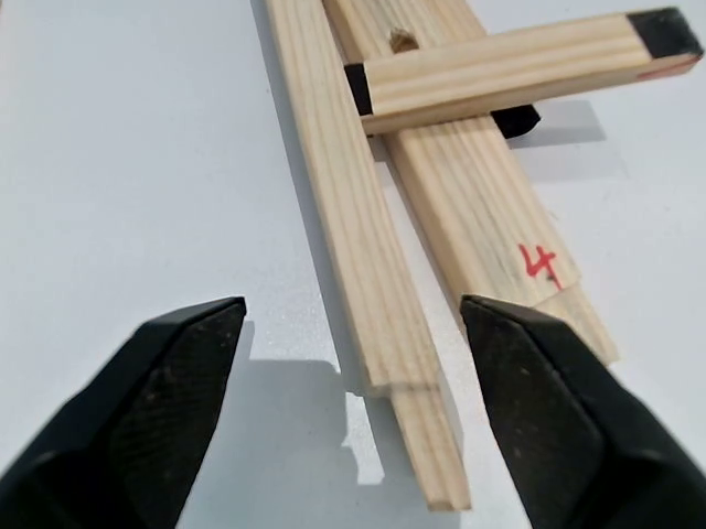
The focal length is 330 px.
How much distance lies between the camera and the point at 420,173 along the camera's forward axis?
5.27 inches

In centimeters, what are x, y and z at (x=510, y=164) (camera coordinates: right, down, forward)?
(6.5, -4.9, 13.8)

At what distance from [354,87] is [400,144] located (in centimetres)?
2.9

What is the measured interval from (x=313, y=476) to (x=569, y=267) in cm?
11.8

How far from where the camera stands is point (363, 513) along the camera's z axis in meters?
0.11

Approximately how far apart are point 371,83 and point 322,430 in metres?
0.13

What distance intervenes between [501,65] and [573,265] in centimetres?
8.2

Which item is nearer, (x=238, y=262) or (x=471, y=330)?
(x=471, y=330)

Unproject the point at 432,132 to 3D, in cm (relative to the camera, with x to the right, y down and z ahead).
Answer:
(3.4, -6.3, 14.0)

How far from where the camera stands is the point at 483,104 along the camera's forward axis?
13.4cm

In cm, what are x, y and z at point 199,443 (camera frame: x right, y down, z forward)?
(-3.5, 3.6, 7.6)

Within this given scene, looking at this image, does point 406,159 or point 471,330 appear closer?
point 471,330

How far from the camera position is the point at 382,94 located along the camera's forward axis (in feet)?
0.44

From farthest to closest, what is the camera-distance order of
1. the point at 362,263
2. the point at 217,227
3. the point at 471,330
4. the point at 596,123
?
1. the point at 596,123
2. the point at 217,227
3. the point at 362,263
4. the point at 471,330

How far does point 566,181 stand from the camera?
15.2 centimetres

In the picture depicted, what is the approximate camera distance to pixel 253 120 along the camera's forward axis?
0.15 m

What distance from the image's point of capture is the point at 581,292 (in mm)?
126

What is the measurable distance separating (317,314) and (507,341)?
0.07 metres

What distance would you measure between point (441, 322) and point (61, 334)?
13.9 centimetres

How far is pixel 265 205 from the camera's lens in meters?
0.14

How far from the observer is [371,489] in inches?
4.25

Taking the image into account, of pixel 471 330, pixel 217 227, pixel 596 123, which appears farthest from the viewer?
pixel 596 123

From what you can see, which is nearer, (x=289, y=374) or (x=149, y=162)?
(x=289, y=374)
